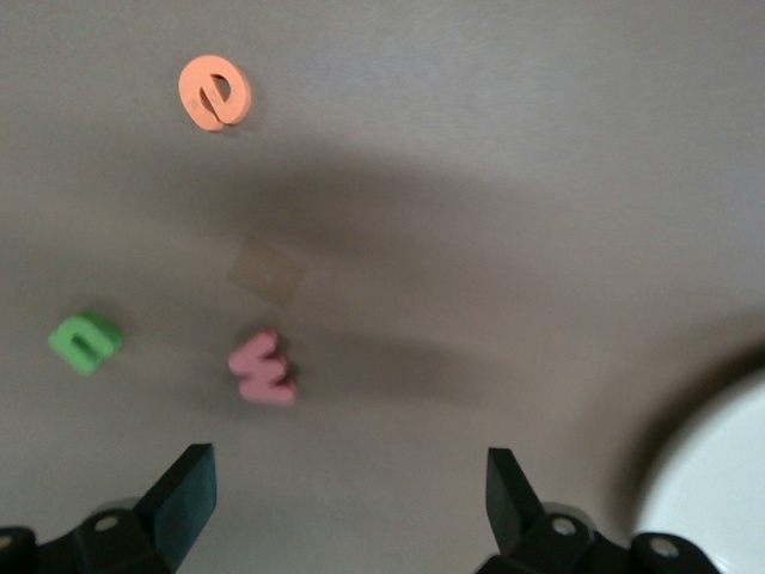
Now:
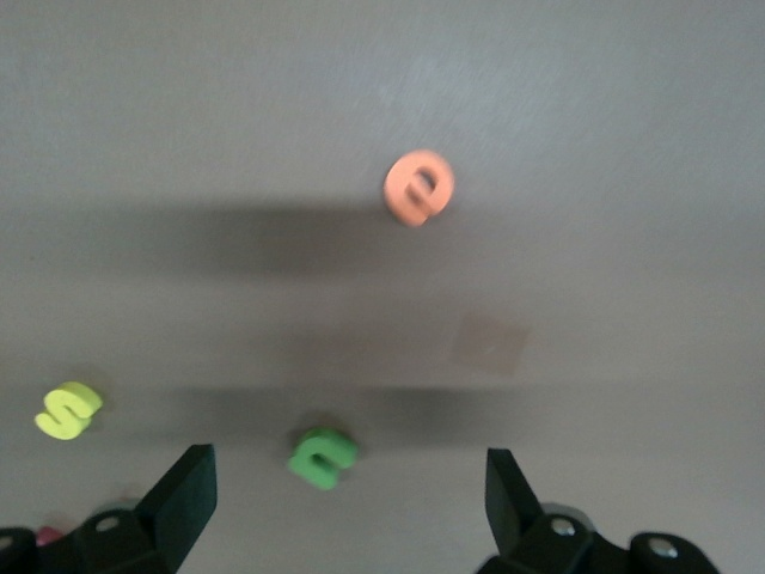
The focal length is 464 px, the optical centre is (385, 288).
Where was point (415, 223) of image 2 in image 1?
[209, 127]
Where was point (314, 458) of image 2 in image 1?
[75, 339]
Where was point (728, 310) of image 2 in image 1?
[499, 297]
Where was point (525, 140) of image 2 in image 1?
[333, 75]
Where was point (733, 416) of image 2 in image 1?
[486, 399]
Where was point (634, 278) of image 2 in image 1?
[417, 242]
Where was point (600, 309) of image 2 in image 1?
[380, 264]
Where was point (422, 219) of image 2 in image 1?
[217, 125]
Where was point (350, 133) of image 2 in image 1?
[158, 17]
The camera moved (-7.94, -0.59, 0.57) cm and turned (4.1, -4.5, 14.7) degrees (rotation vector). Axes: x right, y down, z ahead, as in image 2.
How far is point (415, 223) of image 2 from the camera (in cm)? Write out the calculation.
Same point in image 1: (209, 127)
Lens distortion: small
Corrected for the turn = (209, 127) rotated by (-4.1, 4.5, -14.7) degrees = (223, 210)
Disparity in x = 223 - 415 = -192 px
Pixels from centre = 223 - 385 = -162 px
Depth = (focal length · move right - pixels from centre · move ahead) / disparity = (464 · (-7.94) - (-162) · 0.57) / (-192) = (-3684.16 - (-92.34)) / (-192) = -3591.82 / (-192) = 18.7 cm
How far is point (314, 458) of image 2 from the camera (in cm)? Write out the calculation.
Same point in image 1: (75, 339)
Lens distortion: small
Corrected for the turn = (75, 339) rotated by (-4.1, 4.5, -14.7) degrees = (147, 440)
Disparity in x = 147 - 314 = -167 px
Pixels from centre = 147 - 385 = -238 px
Depth = (focal length · move right - pixels from centre · move ahead) / disparity = (464 · (-7.94) - (-238) · 0.57) / (-167) = (-3684.16 - (-135.66)) / (-167) = -3548.5 / (-167) = 21.2 cm
